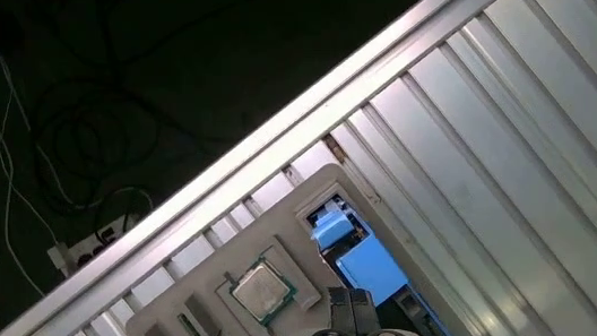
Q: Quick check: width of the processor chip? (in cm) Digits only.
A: 3.6
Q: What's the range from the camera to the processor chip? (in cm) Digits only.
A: 32.8
